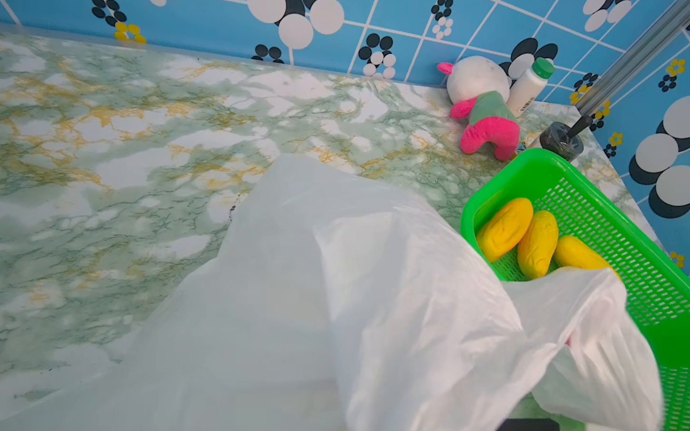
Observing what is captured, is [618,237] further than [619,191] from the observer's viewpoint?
No

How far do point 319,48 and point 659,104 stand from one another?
711mm

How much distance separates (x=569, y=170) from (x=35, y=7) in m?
0.761

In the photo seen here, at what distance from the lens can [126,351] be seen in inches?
12.18

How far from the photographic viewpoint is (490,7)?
0.534 meters

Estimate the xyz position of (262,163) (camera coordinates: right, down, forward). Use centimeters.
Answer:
(-10.6, -6.5, 43.9)

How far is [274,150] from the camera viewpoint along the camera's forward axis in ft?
1.488

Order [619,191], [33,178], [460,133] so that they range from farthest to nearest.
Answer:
[619,191]
[460,133]
[33,178]

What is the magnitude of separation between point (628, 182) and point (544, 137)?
396mm

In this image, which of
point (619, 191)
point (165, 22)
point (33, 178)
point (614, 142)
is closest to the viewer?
point (33, 178)

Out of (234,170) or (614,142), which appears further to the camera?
(614,142)

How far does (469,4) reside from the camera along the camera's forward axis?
20.73 inches

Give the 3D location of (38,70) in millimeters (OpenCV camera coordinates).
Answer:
(-365, -162, 426)

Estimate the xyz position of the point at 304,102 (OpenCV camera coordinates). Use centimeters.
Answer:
(-6.0, -16.6, 51.0)

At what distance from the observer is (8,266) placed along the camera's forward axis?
1.059 ft

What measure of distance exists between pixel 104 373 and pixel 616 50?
98.1 centimetres

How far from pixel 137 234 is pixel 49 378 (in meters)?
0.130

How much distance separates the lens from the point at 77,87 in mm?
428

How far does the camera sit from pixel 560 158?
44.7 centimetres

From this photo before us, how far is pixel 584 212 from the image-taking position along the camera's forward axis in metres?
0.451

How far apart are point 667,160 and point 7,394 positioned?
1017 mm

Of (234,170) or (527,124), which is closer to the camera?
(234,170)

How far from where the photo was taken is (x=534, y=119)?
0.653 metres
